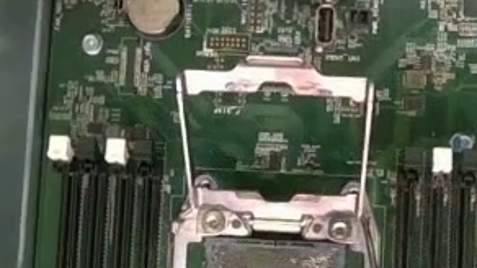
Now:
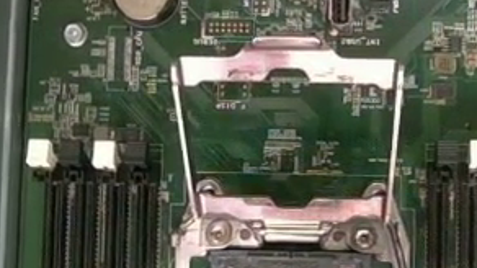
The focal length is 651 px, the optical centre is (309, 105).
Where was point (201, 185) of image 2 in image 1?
[199, 180]
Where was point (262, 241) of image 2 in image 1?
[250, 230]
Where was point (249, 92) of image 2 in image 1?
[243, 99]
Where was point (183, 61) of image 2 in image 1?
[187, 73]
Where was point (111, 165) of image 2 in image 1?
[121, 160]
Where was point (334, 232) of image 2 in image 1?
[313, 224]
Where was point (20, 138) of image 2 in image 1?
[41, 133]
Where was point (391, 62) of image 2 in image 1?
[363, 80]
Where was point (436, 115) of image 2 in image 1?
[407, 124]
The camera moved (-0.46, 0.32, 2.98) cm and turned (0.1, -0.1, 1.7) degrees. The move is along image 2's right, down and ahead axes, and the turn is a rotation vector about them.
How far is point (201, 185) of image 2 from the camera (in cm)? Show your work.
In image 1: (199, 180)
Lens distortion: small
Corrected for the turn = (199, 180) rotated by (-0.1, 0.1, -1.7) degrees = (202, 184)
Parallax in x = 202 − 201 = 1 px, too small to triangulate
Depth by eye ≈ 21.2 cm
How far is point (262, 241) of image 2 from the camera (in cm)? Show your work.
In image 1: (250, 230)
Lens distortion: small
Corrected for the turn = (250, 230) rotated by (-0.1, 0.1, -1.7) degrees = (255, 233)
Parallax in y = 233 − 241 = -8 px, too small to triangulate
Depth by eye ≈ 20.7 cm
